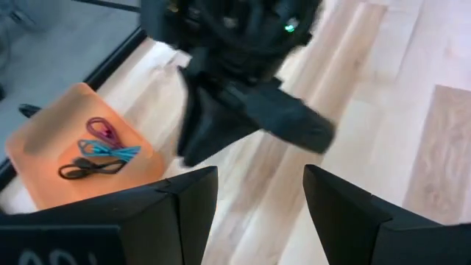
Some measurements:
<question>Under 0.57 m from my fingertips to the orange bin at (43, 149)? (Y/N)</question>
<answer>Y.</answer>
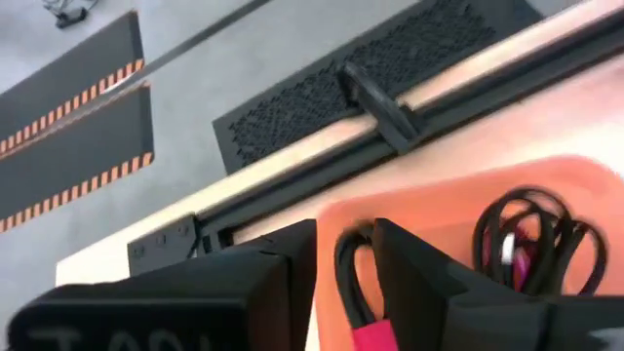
<question>Under 0.2 m from my fingertips to the orange bin at (436, 210)? (Y/N)</question>
<answer>Y.</answer>
